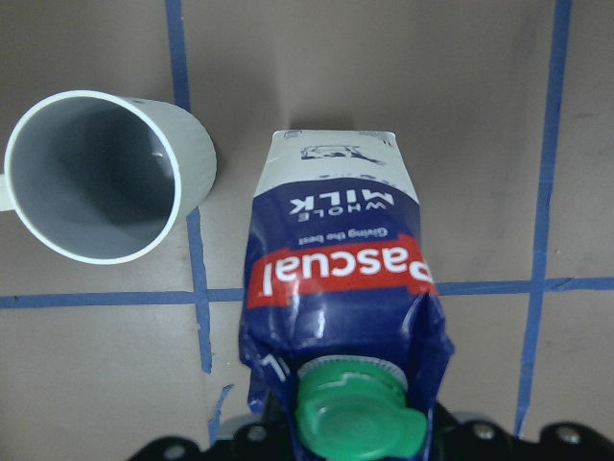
Prompt: what is distance of the spot at pixel (487, 427) to the camera
In centimetres, please. Digits only.
Response: 10.8

Prompt: what is distance of the spot at pixel (507, 191) to the camera
In centimetres, please. Digits only.
Response: 30.5

Prompt: what is distance of the spot at pixel (169, 314) to the camera
In centimetres, please. Digits only.
Response: 33.1

Prompt: what is distance of the spot at pixel (559, 248) to the camera
In centimetres, please. Digits only.
Response: 31.6

Prompt: what is distance of the spot at pixel (29, 303) to the camera
In centimetres, please. Digits only.
Response: 33.0

Prompt: what is distance of the spot at pixel (589, 319) to the camera
In centimetres, please. Digits only.
Response: 33.0

Prompt: Give the depth of the spot at pixel (393, 338) relative to the camera. In centimetres, please. Digits only.
Response: 12.0

